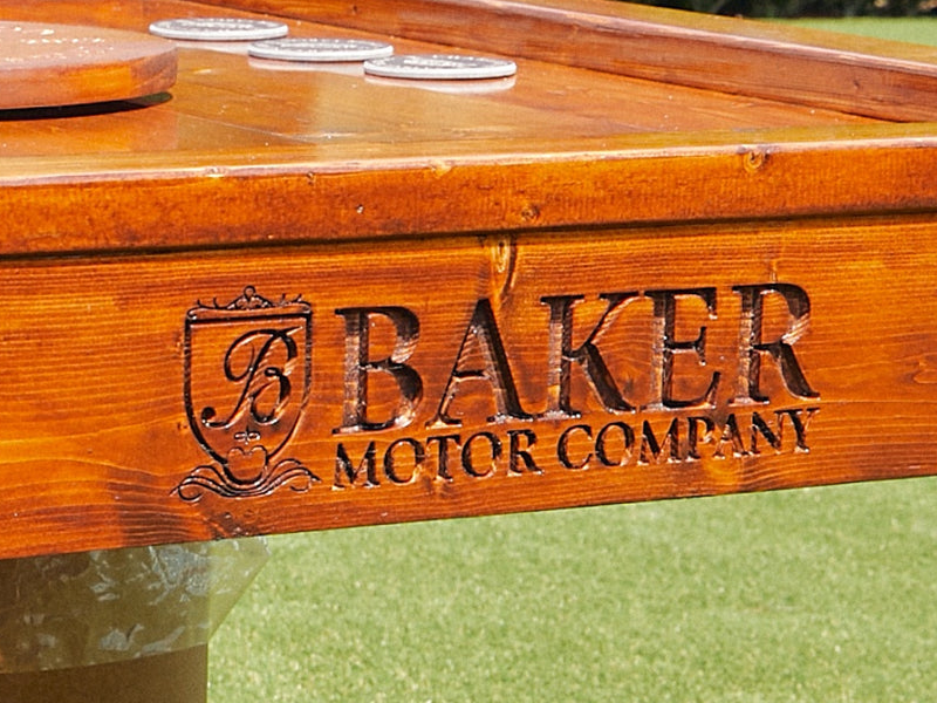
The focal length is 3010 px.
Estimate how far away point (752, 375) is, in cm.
145.9
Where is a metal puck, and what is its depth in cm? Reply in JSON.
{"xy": [439, 67], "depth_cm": 177.3}
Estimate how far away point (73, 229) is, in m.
1.322
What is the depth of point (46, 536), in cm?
136.2
